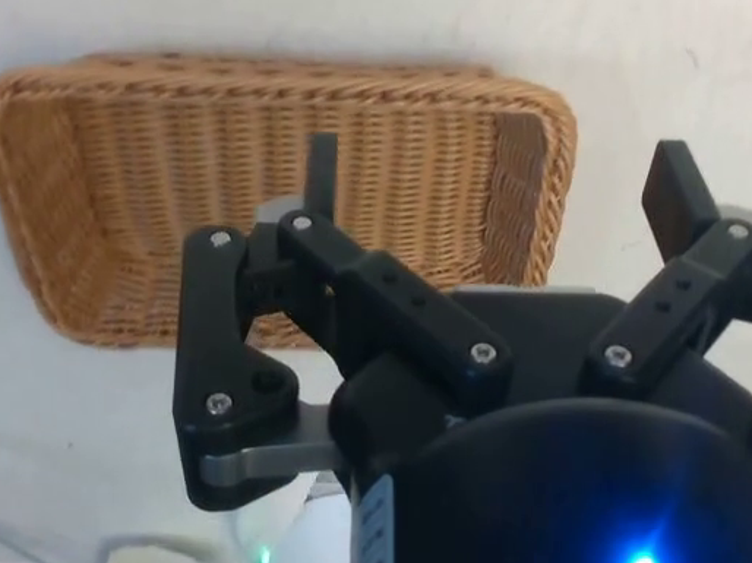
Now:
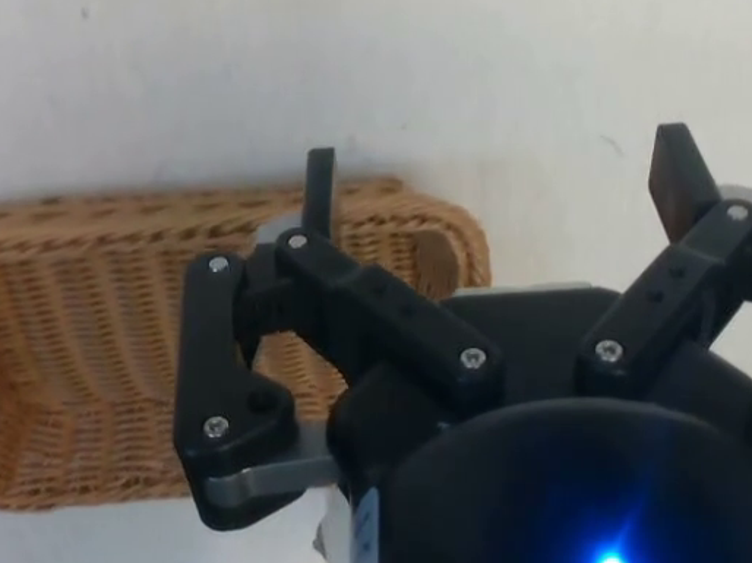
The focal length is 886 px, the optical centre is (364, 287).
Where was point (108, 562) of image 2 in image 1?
[158, 414]
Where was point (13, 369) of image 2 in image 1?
[108, 215]
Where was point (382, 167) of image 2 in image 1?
[479, 57]
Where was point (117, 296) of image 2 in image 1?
[217, 154]
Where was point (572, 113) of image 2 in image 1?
[663, 23]
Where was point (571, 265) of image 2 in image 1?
[634, 172]
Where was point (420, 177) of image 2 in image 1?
[512, 71]
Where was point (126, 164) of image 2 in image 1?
[244, 27]
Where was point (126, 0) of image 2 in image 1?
out of view
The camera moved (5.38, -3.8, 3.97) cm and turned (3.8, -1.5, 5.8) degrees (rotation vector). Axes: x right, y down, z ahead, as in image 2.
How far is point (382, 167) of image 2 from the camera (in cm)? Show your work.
Same point in image 1: (479, 57)
Lens distortion: small
Corrected for the turn = (479, 57) rotated by (-3.8, 1.5, -5.8) degrees = (480, 107)
Disparity in x = 480 - 382 = 98 px
Pixels from centre = 480 - 364 = 116 px
Depth = (focal length · move right - pixels from centre · move ahead) / disparity = (886 · 5.38 - 116 · 3.97) / 98 = (4766.68 - 460.52) / 98 = 4306.16 / 98 = 43.9 cm
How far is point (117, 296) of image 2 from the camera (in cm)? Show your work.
Same point in image 1: (217, 154)
Lens distortion: small
Corrected for the turn = (217, 154) rotated by (-3.8, 1.5, -5.8) degrees = (232, 228)
Disparity in x = 232 - 117 = 115 px
Pixels from centre = 232 - 364 = -132 px
Depth = (focal length · move right - pixels from centre · move ahead) / disparity = (886 · 5.38 - (-132) · 3.97) / 115 = (4766.68 - (-524.04)) / 115 = 5290.72 / 115 = 46.0 cm
